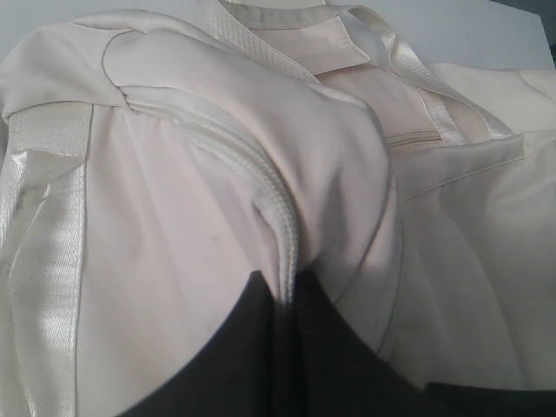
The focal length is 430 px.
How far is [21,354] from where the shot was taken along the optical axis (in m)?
0.212

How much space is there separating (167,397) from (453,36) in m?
0.542

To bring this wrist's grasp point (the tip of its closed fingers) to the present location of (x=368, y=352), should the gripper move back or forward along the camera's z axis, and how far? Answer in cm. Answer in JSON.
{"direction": "back", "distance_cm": 4.3}

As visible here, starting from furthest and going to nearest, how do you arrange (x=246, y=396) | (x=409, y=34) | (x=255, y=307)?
(x=409, y=34), (x=255, y=307), (x=246, y=396)

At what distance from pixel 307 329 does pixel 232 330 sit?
1.5cm

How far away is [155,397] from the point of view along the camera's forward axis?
63mm

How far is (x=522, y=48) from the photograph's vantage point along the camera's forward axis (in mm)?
562

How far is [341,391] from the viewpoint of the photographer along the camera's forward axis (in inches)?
2.52

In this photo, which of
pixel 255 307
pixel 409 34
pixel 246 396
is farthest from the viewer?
pixel 409 34

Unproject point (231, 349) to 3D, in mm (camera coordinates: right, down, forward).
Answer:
(-8, 29, 77)

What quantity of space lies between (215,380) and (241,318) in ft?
0.070

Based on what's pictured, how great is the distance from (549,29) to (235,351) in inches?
28.76

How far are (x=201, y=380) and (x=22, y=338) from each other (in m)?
0.193

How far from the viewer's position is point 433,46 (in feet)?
1.590

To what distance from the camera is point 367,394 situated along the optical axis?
0.206ft

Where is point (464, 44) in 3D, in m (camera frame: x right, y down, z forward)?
(0.223, -0.171, 0.511)

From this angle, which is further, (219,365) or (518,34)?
(518,34)

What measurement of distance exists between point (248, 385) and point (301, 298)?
0.032m

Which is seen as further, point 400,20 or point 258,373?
point 400,20

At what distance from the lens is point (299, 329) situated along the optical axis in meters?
0.085

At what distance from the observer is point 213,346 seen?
7.9 cm

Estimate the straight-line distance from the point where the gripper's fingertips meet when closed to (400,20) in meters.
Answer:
0.446

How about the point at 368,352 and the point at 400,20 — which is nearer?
the point at 368,352

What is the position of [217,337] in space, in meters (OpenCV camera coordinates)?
(-0.011, 0.028, 0.082)

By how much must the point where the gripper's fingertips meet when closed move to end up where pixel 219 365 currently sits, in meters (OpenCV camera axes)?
(-0.011, -0.002, -0.047)

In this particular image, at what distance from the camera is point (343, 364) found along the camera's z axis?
72mm
